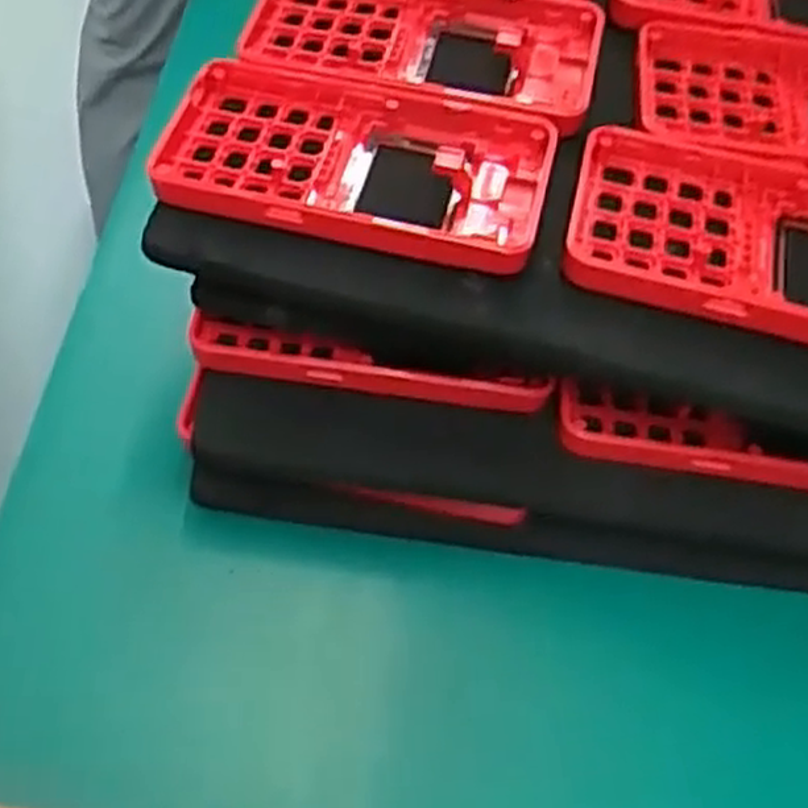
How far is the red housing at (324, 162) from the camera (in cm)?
34.1
